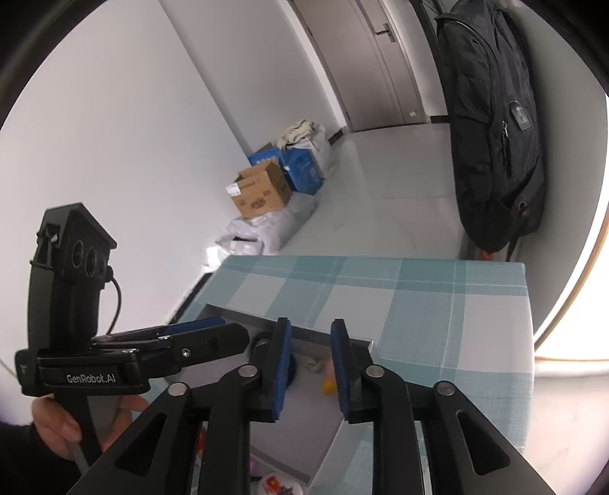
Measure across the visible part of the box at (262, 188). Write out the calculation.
True span ≈ 28.8 cm
Endpoints: (234, 202), (285, 178)
Span in pixels = √((285 − 234)² + (202 − 178)²) = 56 px
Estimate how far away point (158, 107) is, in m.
0.76
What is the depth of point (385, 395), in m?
0.06
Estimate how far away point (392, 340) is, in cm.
18.9
